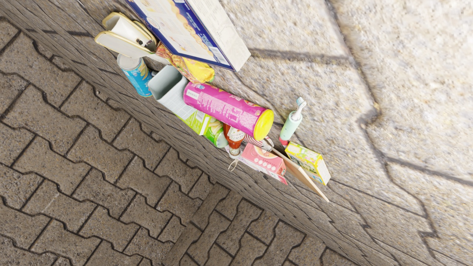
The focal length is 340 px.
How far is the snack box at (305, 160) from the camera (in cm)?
85.5
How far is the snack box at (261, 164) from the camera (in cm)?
90.6
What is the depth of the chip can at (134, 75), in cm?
104.4
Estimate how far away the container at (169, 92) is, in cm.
86.4
